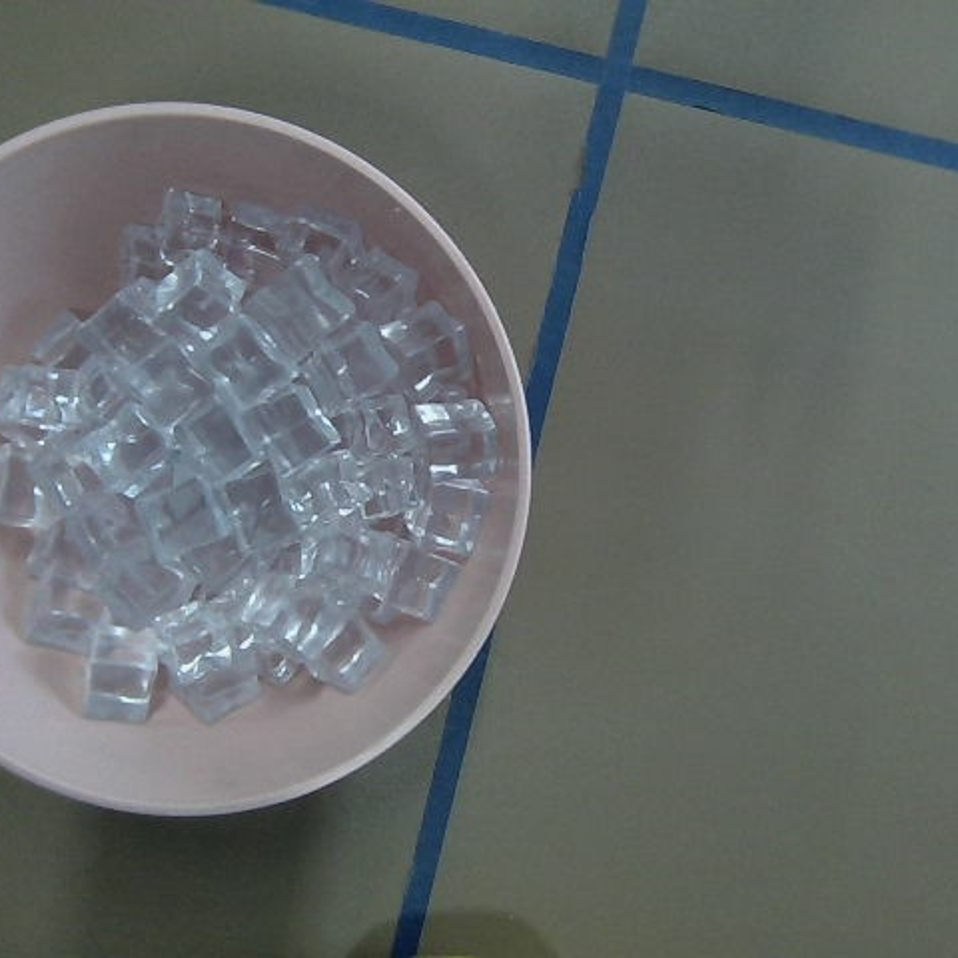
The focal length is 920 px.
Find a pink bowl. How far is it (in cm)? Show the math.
Position in the image: (14, 240)
Endpoints: (202, 106), (202, 813)
Apparent size = 813 − 106 = 707 px
True size ≈ 20.0 cm
Depth = focal length × true size ÷ apparent size = 920 × 20.0 ÷ 707 = 26.0 cm
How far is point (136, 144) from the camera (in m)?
0.269
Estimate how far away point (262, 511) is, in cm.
30.0
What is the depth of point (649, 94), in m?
0.348
